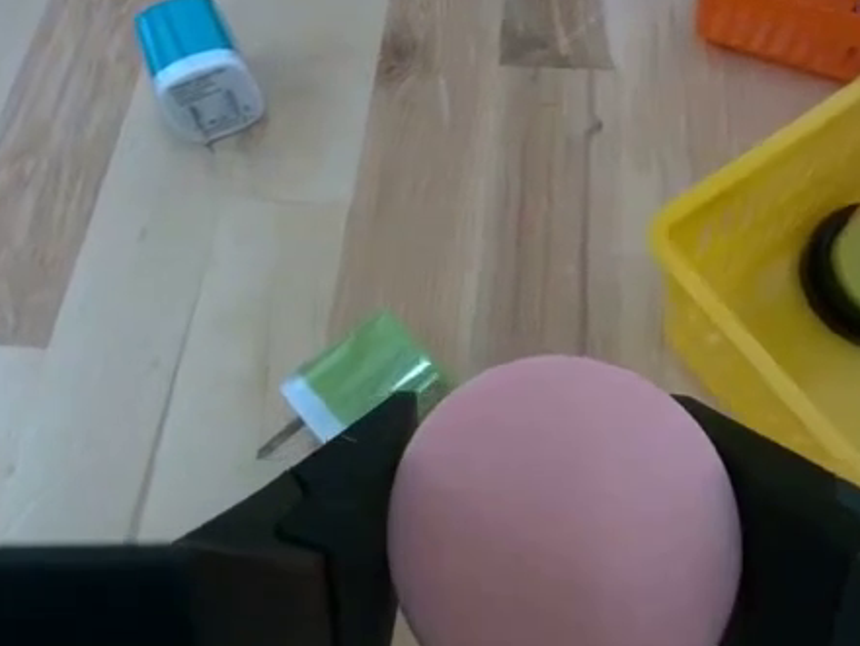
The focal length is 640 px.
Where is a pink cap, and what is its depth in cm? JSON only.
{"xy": [566, 541], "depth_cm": 7.3}
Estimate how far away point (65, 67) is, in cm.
23.2
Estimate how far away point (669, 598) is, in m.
0.071
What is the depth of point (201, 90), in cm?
19.8
